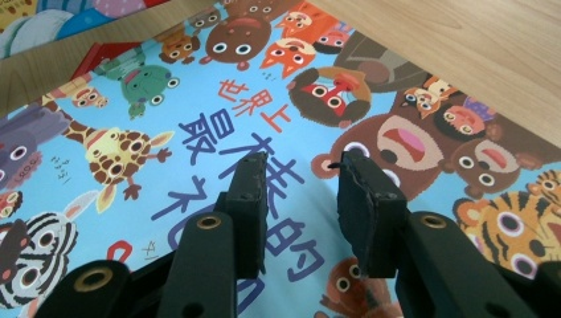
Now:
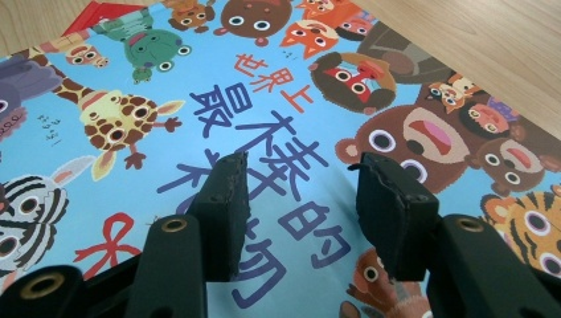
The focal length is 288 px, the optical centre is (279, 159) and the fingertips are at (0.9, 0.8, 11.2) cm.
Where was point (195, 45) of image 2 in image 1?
[182, 77]
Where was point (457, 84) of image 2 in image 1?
[432, 87]
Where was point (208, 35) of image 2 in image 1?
[194, 65]
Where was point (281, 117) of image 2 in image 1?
[260, 138]
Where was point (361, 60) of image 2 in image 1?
[338, 73]
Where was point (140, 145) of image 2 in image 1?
[137, 176]
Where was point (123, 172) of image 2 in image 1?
[122, 203]
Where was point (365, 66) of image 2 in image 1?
[341, 79]
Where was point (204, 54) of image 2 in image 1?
[191, 85]
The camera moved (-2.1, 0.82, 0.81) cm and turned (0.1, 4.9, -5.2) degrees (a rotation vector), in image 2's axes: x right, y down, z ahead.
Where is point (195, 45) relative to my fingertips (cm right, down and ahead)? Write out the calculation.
In image 1: (182, 77)
Lens distortion: small
Corrected for the turn = (182, 77) rotated by (-0.1, -4.9, 5.2) degrees = (162, 65)
Parallax in x = 162 − 195 = -33 px
Pixels from centre = 162 − 279 = -117 px
Depth = (focal length × move right − pixels from centre × move ahead) ÷ parallax = (288 × (-2.1) − (-117) × 0.81) ÷ (-33) = (-604.8 − (-94.77)) ÷ (-33) = -510.03 ÷ (-33) = 15.5 cm
Right of the camera = (x − centre x) × depth ÷ focal length = (195 − 279) × 15.5 ÷ 288 = -4.5 cm
Down from the camera = (y − centre y) × depth ÷ focal length = (45 − 159) × 15.5 ÷ 288 = -6.1 cm
Offset = (right, down, depth) − fingertips = (-4.5, -6.1, 15.5) − (0.9, 0.8, 11.2) = (-5.4, -6.9, 4.3) cm
Between the fingers? no
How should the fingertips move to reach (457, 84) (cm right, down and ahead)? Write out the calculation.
In image 1: (432, 87)
Lens distortion: small
Corrected for the turn = (432, 87) rotated by (-0.1, -4.9, 5.2) degrees = (407, 103)
Parallax in x = 407 − 457 = -50 px
Pixels from centre = 407 − 279 = 128 px
Depth = (focal length × move right − pixels from centre × move ahead) ÷ parallax = (288 × (-2.1) − 128 × 0.81) ÷ (-50) = (-604.8 − 103.68) ÷ (-50) = -708.48 ÷ (-50) = 14.2 cm
Right of the camera ≈ 8.9 cm
Down from the camera ≈ -3.8 cm
Offset = (right, down, depth) − fingertips = (8.9, -3.8, 14.2) − (0.9, 0.8, 11.2) = (8.0, -4.6, 3.0) cm
Between the fingers? no
